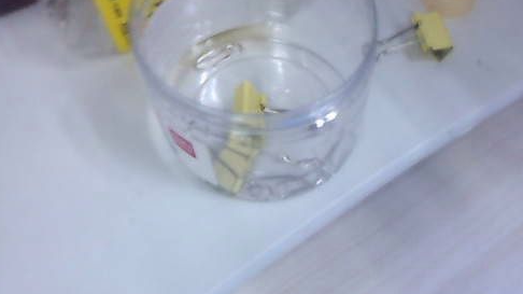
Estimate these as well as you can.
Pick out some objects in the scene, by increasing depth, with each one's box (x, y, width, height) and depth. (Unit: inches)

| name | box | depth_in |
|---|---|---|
| yellow binder clip | [214, 81, 53, 113] | 8.0 |
| yellow binder clip | [378, 12, 75, 48] | 10.5 |

